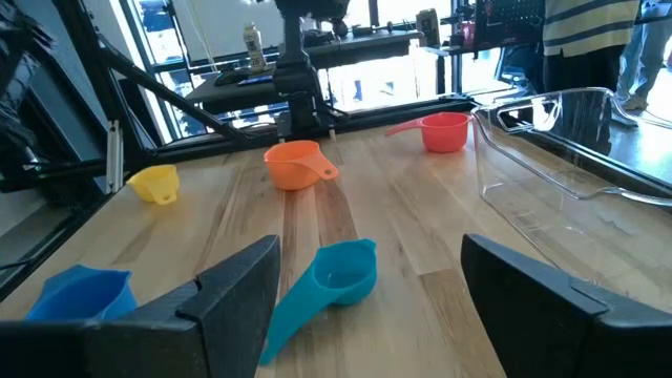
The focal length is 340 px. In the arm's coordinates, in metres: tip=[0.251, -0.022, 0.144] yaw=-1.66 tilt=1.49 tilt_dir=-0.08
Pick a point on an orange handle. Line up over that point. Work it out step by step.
Orange handle: at (313, 162)
Where the gripper would land: below the picture
Offset right in the picture ≈ -0.069 m
Offset up in the picture ≈ 0.374 m
Picture right, in the arm's axes = (cos(yaw), sin(yaw)) = (cos(-1.66), sin(-1.66)) = (-0.089, -0.996)
Picture up, in the arm's axes = (-sin(yaw), cos(yaw)) = (0.996, -0.089)
Move = offset right * picture right + offset up * picture up = -0.069 * (-0.089, -0.996) + 0.374 * (0.996, -0.089) = (0.379, 0.035) m
New position = tip + move = (0.251, -0.022) + (0.379, 0.035) = (0.630, 0.013) m
Length of the move = sqrt(0.379^2 + 0.035^2) = 0.381 m
Lined up already (within 0.02 m)? 0.381 >= 0.02, so no
